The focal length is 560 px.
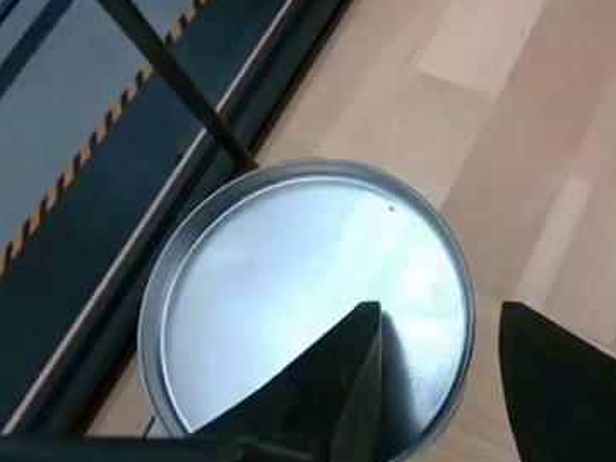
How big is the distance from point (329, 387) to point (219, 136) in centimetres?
12.6

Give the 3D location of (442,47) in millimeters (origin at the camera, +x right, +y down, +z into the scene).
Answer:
(72, -99, 289)

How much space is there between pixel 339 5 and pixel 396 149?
0.09m

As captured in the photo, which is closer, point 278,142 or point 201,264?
point 201,264

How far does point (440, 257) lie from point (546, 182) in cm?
16.7

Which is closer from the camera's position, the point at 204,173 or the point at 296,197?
the point at 296,197

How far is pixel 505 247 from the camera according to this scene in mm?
247

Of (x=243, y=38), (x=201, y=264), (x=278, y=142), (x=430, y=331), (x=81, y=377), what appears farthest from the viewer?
(x=243, y=38)

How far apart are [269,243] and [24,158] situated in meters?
1.56

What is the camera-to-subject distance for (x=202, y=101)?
169mm

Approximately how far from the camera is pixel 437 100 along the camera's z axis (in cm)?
28.0

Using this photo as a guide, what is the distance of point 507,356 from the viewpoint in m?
0.09

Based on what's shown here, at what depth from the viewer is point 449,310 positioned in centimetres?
10.7

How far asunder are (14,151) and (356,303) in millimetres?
1610

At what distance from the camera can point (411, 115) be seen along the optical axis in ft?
0.92

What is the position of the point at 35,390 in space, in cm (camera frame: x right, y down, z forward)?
(-12.0, 7.1, 26.5)

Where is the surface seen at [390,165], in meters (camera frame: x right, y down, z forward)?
(0.042, -0.033, 0.276)

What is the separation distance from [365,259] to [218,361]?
38mm

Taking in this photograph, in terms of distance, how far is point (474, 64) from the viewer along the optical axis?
28.1 cm

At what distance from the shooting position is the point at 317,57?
30.8 cm

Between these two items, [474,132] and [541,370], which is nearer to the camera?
[541,370]

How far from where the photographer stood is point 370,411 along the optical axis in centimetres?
8.5

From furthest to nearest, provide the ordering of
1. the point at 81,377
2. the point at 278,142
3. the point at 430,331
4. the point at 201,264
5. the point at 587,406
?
the point at 278,142, the point at 81,377, the point at 201,264, the point at 430,331, the point at 587,406
